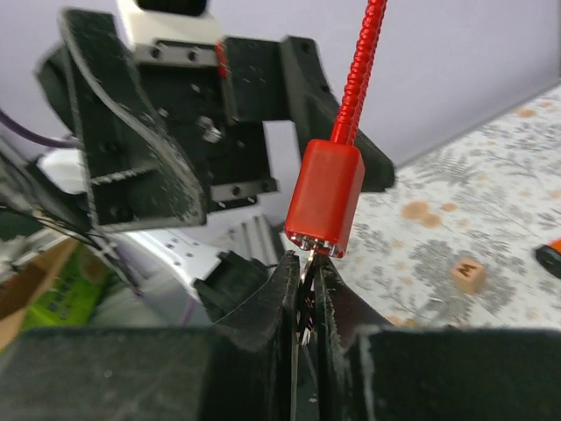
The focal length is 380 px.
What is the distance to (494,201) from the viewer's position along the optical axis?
551mm

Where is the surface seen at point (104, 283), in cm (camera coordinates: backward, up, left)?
(-86.7, -16.3, 38.8)

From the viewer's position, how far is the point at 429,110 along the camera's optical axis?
764 mm

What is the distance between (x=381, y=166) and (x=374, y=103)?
604 mm

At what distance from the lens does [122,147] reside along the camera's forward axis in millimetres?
183

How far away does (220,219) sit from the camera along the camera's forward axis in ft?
2.70

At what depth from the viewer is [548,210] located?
49.5 cm

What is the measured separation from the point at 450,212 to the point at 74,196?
542 mm

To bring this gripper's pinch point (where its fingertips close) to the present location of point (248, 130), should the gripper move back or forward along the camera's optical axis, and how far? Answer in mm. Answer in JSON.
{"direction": "forward", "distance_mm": 90}

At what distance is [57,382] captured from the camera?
3.3 cm

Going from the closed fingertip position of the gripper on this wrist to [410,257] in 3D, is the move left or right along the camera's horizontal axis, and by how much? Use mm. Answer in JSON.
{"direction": "right", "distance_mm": 181}

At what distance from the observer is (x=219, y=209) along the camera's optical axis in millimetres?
223

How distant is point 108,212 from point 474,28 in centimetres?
76.5

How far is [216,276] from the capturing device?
473mm

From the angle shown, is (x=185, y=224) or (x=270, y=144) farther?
(x=270, y=144)

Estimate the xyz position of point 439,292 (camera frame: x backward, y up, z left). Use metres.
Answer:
(-0.479, -0.107, -0.208)

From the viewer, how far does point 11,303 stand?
31.94 inches

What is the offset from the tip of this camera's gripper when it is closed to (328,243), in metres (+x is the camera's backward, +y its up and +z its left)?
(0.041, 0.011, -0.003)

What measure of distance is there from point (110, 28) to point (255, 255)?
1.846ft

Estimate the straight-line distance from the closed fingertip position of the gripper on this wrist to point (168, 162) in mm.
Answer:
64

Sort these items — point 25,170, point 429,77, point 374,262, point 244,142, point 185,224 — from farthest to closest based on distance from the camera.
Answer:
point 429,77, point 374,262, point 25,170, point 244,142, point 185,224

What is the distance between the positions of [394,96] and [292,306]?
0.72 meters

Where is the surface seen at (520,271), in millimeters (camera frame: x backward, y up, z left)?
(-448, -76, -299)

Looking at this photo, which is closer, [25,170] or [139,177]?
[139,177]

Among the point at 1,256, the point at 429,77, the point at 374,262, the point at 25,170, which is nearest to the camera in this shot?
the point at 25,170

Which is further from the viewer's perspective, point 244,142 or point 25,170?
point 25,170

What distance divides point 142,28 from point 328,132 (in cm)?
11.4
